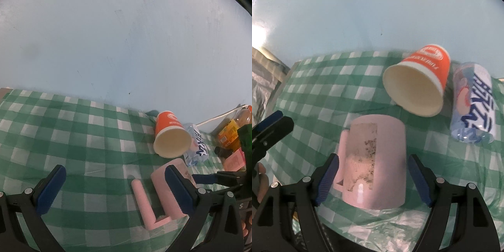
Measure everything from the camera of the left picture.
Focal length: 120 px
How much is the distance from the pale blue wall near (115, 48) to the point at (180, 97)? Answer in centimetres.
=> They're about 24 centimetres apart.
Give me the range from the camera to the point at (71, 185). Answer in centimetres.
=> About 15 centimetres.
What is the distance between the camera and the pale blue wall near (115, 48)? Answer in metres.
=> Roughly 0.22 metres from the viewpoint.
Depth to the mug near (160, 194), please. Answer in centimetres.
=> I'd say 17 centimetres.
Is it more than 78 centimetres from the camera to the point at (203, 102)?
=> no
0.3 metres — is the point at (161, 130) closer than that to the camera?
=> yes
